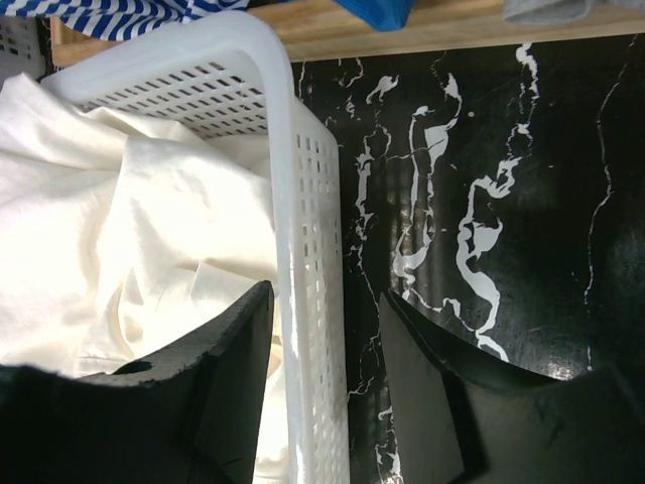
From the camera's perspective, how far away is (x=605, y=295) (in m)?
0.192

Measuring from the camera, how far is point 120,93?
235 mm

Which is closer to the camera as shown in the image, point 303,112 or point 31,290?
point 303,112

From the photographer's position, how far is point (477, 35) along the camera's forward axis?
19.9 cm

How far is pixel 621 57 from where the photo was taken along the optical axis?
17.9 centimetres

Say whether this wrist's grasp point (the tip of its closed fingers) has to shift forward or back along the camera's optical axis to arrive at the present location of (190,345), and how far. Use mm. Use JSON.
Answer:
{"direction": "back", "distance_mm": 58}

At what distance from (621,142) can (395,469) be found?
23.6 centimetres

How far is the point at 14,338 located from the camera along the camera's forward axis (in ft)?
0.848

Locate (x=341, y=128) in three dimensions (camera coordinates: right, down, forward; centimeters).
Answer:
(1.0, -7.8, 26.0)

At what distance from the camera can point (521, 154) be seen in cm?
20.5

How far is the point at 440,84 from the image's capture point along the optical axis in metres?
0.223

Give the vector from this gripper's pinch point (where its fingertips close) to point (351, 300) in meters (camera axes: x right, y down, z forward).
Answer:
(0.019, 0.018, 0.122)

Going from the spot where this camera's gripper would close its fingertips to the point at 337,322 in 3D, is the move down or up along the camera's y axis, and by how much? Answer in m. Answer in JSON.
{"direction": "down", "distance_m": 0.028}

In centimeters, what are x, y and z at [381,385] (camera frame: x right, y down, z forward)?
(3.7, 9.4, 26.7)

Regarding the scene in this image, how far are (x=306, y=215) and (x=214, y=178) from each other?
0.066m

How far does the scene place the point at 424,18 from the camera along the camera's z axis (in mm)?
189

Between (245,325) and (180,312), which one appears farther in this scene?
(180,312)

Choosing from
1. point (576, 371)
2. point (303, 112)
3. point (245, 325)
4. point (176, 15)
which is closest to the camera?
point (245, 325)

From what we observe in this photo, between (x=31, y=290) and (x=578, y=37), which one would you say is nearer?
(x=578, y=37)

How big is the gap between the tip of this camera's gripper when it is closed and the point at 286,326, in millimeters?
26

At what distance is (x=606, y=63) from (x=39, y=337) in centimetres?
36.3

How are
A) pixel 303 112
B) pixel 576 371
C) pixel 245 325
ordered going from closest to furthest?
pixel 245 325 < pixel 303 112 < pixel 576 371

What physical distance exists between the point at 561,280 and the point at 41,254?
307 mm

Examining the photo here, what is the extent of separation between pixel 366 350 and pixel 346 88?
0.574 ft

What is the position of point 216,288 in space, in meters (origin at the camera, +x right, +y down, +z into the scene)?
(-0.063, 0.024, 0.225)

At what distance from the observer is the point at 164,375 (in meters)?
0.071

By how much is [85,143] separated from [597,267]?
305 millimetres
